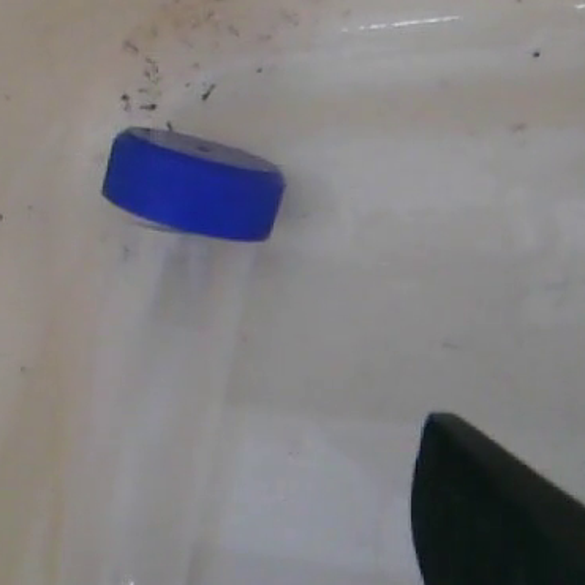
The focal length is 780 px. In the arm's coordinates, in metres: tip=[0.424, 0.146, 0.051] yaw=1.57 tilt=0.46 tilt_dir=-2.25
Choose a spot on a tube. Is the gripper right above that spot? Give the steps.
Tube: at (166, 443)
Where the gripper would land: (279, 393)
Gap right in the picture ≈ -0.026 m
Gap up in the picture ≈ -0.013 m
Picture right, in the arm's axes = (cos(yaw), sin(yaw)) = (cos(1.57), sin(1.57)) = (0.001, 1.000)
Picture up, in the arm's axes = (-sin(yaw), cos(yaw)) = (-1.000, 0.001)
Move = gap right · picture right + gap up · picture up = -0.026 · (0.001, 1.000) + (-0.013) · (-1.000, 0.001) = (0.013, -0.026) m
Target = tip + move = (0.424, 0.146) + (0.013, -0.026) = (0.437, 0.120) m
Length of the move = √(0.013² + (-0.026)²) = 0.029 m
Lined up (within 0.02 m)? 0.029 ≥ 0.02, so no
